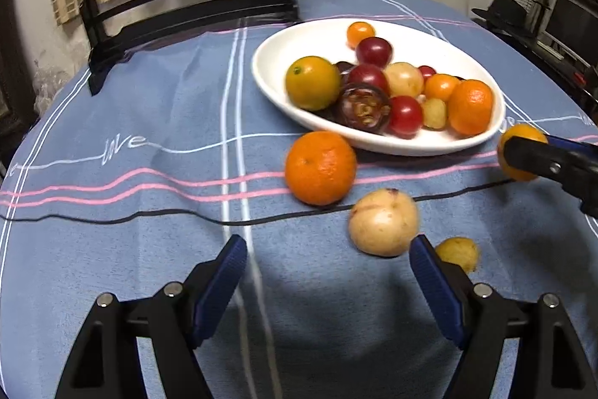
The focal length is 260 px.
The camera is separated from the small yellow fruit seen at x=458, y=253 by 0.124 meters.
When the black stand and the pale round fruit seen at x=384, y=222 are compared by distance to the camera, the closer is the pale round fruit.
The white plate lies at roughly 0.258 meters from the camera.
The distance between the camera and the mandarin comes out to 0.145 meters.
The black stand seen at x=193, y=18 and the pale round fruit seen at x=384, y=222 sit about 0.411 meters from each other.
